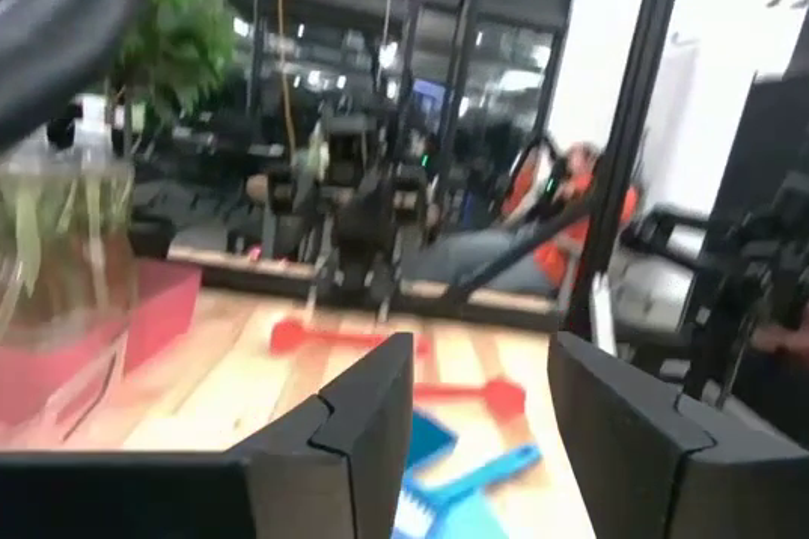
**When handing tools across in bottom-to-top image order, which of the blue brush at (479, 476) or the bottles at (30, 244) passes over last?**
the bottles

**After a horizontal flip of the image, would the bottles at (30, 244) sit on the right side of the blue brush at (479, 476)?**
yes

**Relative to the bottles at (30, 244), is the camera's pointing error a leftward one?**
no

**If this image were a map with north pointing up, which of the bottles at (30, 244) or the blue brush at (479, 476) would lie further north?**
the bottles

